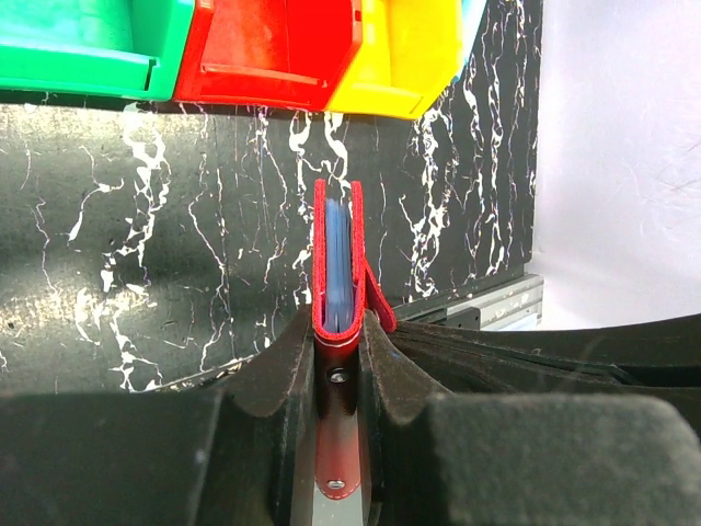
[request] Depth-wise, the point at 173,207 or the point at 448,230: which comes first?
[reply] the point at 173,207
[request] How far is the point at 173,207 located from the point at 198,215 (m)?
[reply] 0.019 m
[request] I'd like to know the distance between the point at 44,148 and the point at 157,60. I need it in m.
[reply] 0.087 m
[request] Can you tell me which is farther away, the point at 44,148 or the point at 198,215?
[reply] the point at 198,215
